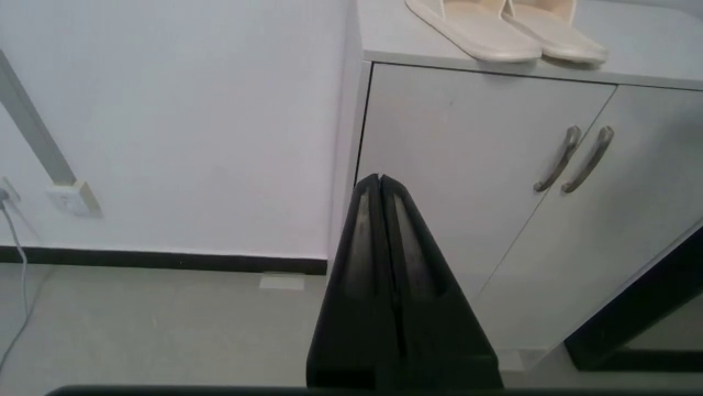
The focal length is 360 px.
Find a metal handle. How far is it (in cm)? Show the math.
Position in the image: (606, 133)
Edge pixels: (567, 193), (612, 129)
Apparent size = √((612 - 567)² + (193 - 129)²) = 78 px
Real size ≈ 9.3 cm
Depth = focal length × real size / apparent size = 360 × 9.3 / 78 = 42.9 cm
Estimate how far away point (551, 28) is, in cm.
38.2
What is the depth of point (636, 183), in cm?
46.9
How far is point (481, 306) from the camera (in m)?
0.678
